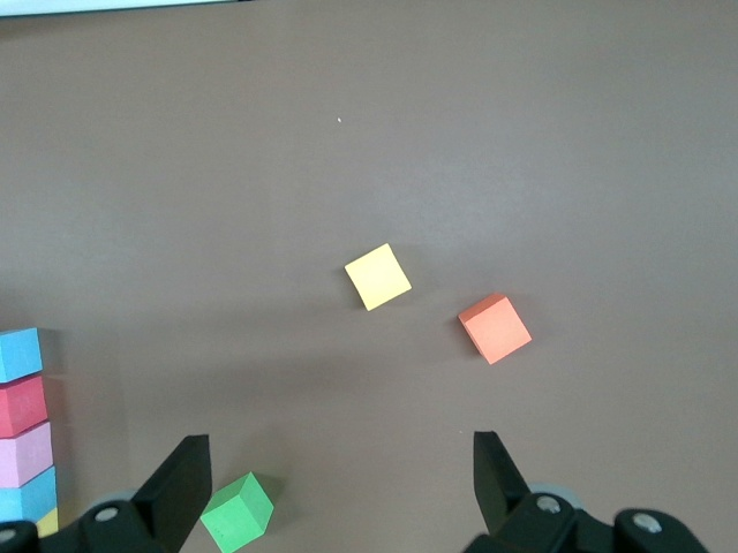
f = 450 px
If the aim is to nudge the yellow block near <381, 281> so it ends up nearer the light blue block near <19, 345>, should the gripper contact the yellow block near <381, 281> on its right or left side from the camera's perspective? right
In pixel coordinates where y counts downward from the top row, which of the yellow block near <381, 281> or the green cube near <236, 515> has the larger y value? the green cube
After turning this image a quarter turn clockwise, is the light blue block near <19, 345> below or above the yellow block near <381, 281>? above
